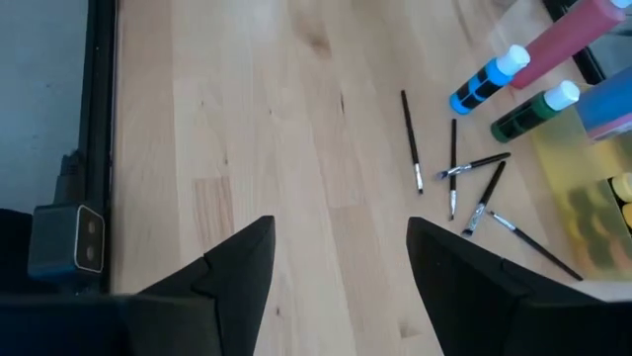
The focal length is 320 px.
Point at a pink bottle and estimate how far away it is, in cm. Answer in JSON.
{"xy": [583, 29], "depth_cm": 39.4}
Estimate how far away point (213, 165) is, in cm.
30.7
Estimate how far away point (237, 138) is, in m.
0.32
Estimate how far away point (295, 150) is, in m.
0.34
